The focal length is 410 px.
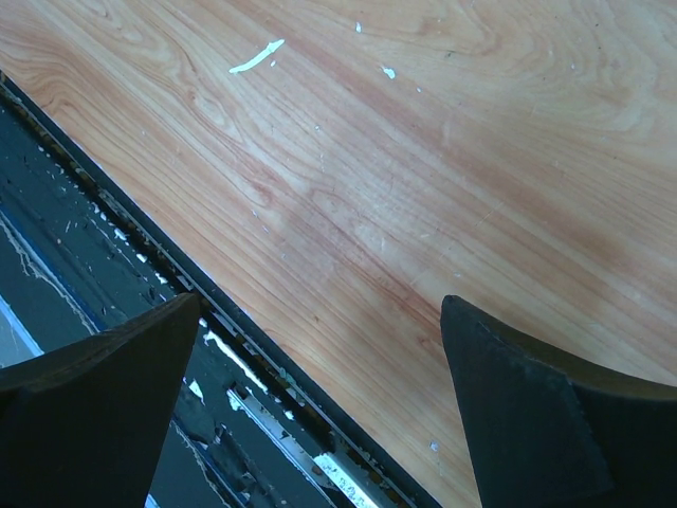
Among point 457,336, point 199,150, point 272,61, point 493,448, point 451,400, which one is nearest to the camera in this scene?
point 493,448

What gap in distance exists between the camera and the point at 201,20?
0.22 metres

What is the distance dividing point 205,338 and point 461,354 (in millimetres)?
154

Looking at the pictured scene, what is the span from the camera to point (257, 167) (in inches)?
8.22

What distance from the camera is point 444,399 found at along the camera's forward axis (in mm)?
176

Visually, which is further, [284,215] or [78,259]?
[78,259]

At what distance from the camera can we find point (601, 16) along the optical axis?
0.472 feet

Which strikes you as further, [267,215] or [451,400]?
[267,215]

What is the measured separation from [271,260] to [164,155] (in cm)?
9.3

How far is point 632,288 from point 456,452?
0.10m

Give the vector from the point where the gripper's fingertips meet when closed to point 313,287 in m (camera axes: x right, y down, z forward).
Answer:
(-0.004, -0.002, 0.051)

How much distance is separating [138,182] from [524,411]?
0.777ft

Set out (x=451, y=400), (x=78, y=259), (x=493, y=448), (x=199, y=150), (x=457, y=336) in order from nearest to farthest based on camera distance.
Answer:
(x=493, y=448) → (x=457, y=336) → (x=451, y=400) → (x=199, y=150) → (x=78, y=259)

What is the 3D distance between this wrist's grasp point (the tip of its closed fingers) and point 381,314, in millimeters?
47

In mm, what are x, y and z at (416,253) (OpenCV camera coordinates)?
(35, 1, 177)

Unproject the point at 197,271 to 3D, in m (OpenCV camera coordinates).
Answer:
(-0.078, 0.011, 0.232)

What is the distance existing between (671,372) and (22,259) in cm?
37.5

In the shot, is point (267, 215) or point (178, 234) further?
point (178, 234)

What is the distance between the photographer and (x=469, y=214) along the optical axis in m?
0.17

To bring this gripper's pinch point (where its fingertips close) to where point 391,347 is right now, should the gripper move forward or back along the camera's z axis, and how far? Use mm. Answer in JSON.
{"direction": "forward", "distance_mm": 36}

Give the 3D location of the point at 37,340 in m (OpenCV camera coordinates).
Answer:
(-0.214, 0.064, 0.293)

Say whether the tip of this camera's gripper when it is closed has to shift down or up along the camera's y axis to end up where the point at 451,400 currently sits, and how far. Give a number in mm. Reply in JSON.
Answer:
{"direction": "down", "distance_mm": 44}

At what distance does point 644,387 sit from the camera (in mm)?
68

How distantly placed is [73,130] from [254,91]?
14.5cm

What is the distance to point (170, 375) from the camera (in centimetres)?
12.5

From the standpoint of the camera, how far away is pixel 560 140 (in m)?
0.15

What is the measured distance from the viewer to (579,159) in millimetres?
150
